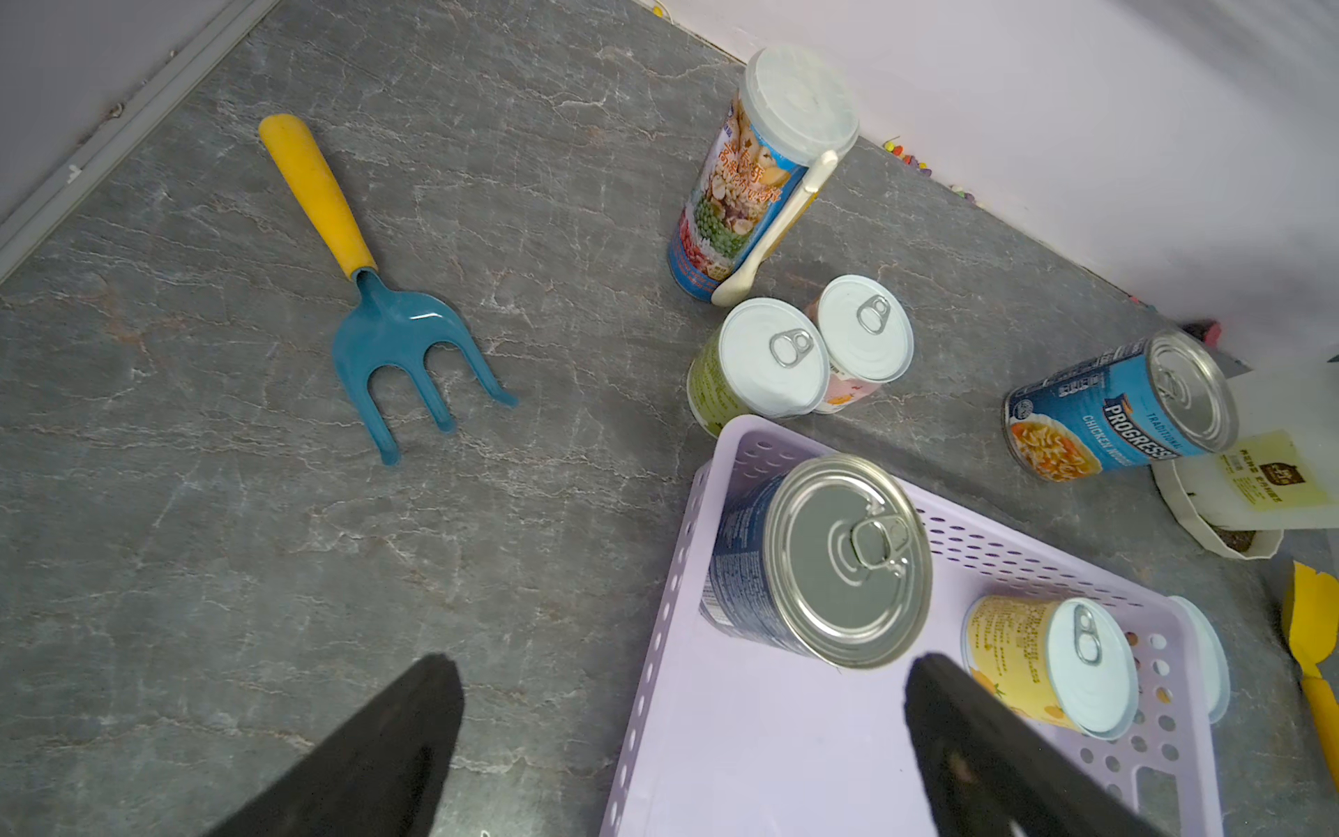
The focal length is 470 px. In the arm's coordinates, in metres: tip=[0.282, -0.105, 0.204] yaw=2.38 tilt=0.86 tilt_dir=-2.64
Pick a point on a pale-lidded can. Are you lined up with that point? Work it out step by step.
Pale-lidded can: at (820, 556)
Spot straight below the gripper: (564, 621)
Offset right in the image ≈ 0.092 m
Offset up in the image ≈ 0.028 m
Image right, in the arm's axes = (cos(yaw), sin(yaw)) = (cos(2.38), sin(2.38)) = (-0.724, 0.690)
Image up, in the arm's axes = (-sin(yaw), cos(yaw)) = (-0.690, -0.724)
Move = offset right * image right + offset up * image up = 0.092 * (-0.724, 0.690) + 0.028 * (-0.690, -0.724) = (-0.086, 0.043) m
Goal = tip + move = (0.282, -0.105) + (-0.086, 0.043) = (0.196, -0.062) m
Distance to move = sqrt((-0.086)^2 + 0.043^2) = 0.096 m
Lined up (within 0.02 m)? 0.096 >= 0.02, so no
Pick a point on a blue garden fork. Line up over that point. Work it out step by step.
Blue garden fork: at (397, 323)
Spot straight below the gripper: (564, 621)
Offset right in the image ≈ -0.108 m
Offset up in the image ≈ 0.154 m
Image right, in the arm's axes = (cos(yaw), sin(yaw)) = (cos(2.38), sin(2.38)) = (-0.724, 0.690)
Image up, in the arm's axes = (-sin(yaw), cos(yaw)) = (-0.690, -0.724)
Move = offset right * image right + offset up * image up = -0.108 * (-0.724, 0.690) + 0.154 * (-0.690, -0.724) = (-0.028, -0.186) m
Goal = tip + move = (0.282, -0.105) + (-0.028, -0.186) = (0.254, -0.291) m
Distance to move = sqrt((-0.028)^2 + (-0.186)^2) = 0.188 m
Lined up before moving (within 0.02 m)? 0.188 >= 0.02, so no
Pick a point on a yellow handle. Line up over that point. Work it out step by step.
Yellow handle: at (286, 134)
Spot straight below the gripper: (564, 621)
Offset right in the image ≈ -0.181 m
Offset up in the image ≈ 0.251 m
Image right, in the arm's axes = (cos(yaw), sin(yaw)) = (cos(2.38), sin(2.38)) = (-0.724, 0.690)
Image up, in the arm's axes = (-sin(yaw), cos(yaw)) = (-0.690, -0.724)
Move = offset right * image right + offset up * image up = -0.181 * (-0.724, 0.690) + 0.251 * (-0.690, -0.724) = (-0.042, -0.307) m
Goal = tip + move = (0.282, -0.105) + (-0.042, -0.307) = (0.240, -0.412) m
Distance to move = sqrt((-0.042)^2 + (-0.307)^2) = 0.310 m
Lined up before moving (within 0.02 m)? 0.310 >= 0.02, so no
